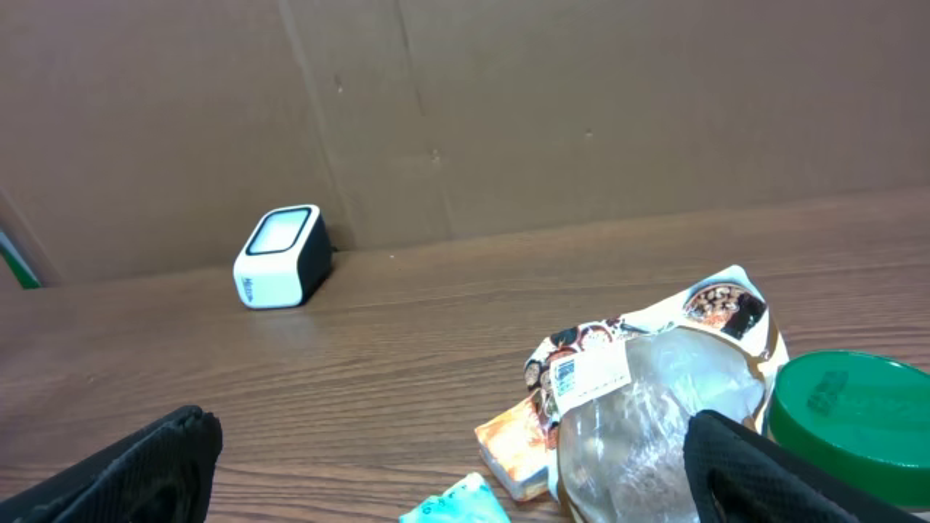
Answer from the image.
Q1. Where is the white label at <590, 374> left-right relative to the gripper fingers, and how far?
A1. right by 72 millimetres

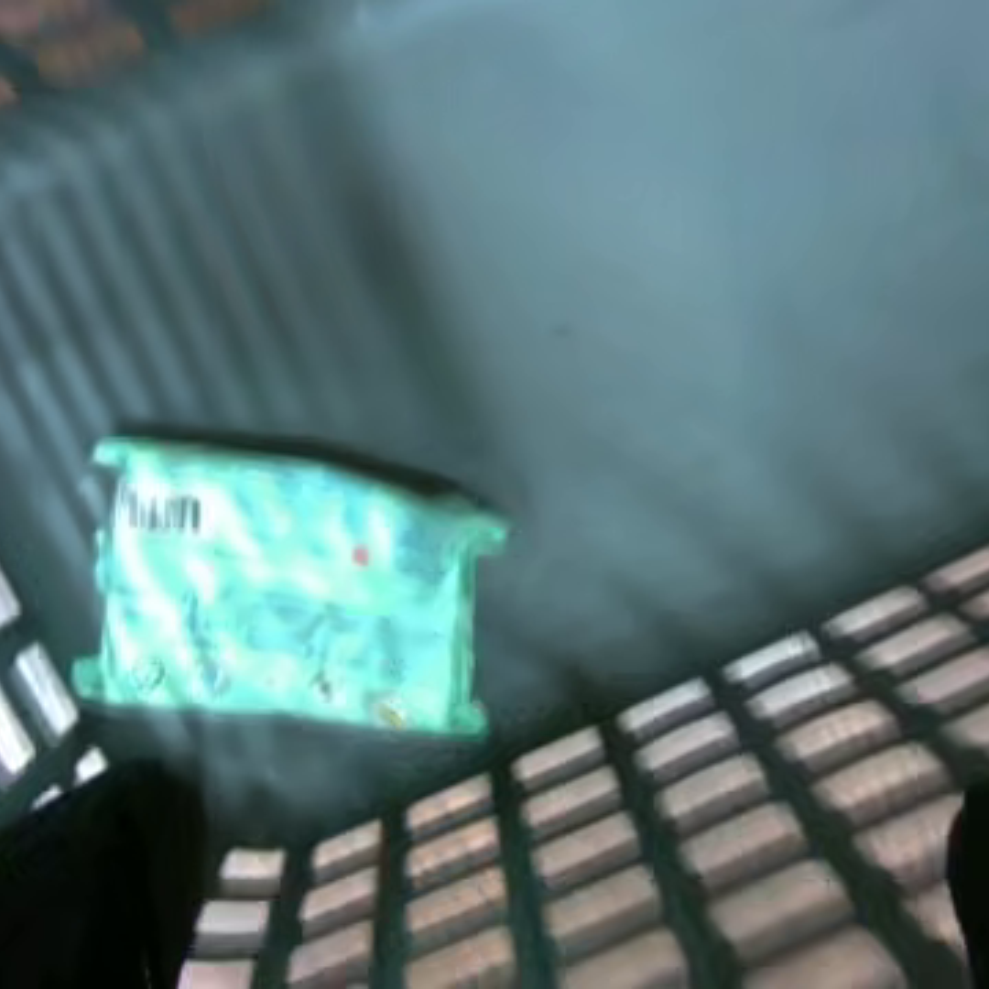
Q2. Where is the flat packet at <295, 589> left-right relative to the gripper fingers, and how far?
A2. left by 79 millimetres

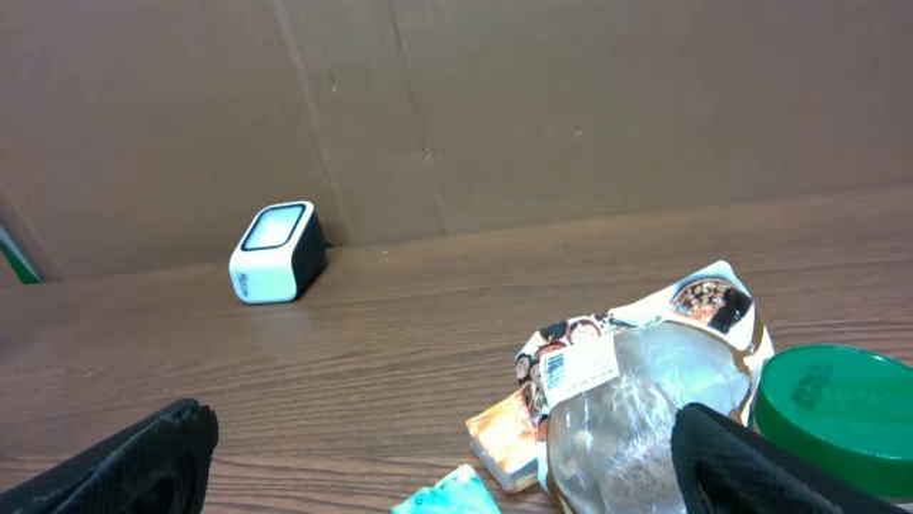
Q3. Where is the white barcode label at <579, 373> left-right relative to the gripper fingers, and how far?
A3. right by 71 millimetres

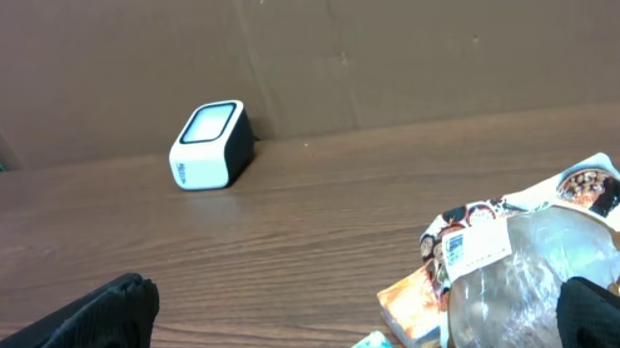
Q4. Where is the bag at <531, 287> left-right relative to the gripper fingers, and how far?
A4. right by 93 millimetres

